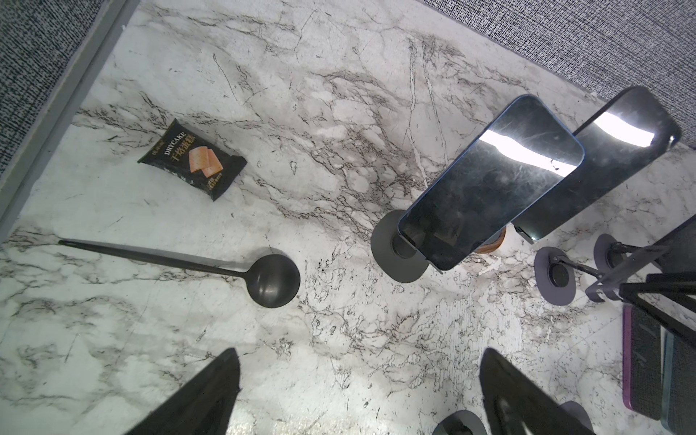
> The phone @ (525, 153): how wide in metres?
0.068m
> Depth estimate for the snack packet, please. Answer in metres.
0.230m
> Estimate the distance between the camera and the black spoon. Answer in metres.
0.231m
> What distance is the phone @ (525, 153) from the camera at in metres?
0.187m
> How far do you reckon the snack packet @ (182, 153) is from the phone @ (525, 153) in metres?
0.298m
